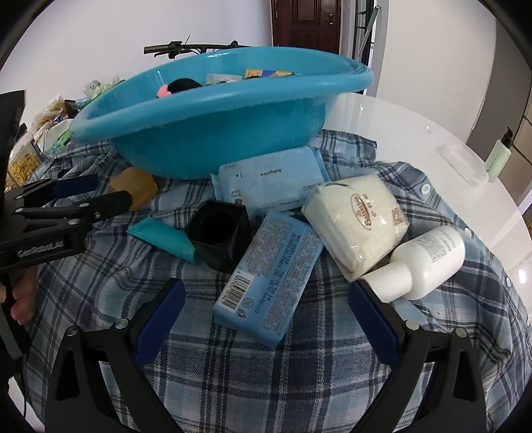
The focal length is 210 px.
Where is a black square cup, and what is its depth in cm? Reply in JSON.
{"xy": [219, 233], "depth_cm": 12.5}
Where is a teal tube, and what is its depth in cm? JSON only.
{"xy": [163, 236], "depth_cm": 14.0}
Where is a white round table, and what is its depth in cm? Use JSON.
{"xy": [416, 127], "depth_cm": 27.0}
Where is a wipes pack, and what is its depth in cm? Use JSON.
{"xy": [273, 177], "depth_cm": 14.1}
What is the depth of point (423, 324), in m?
0.090
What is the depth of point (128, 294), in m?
0.111
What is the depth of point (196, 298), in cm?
12.6
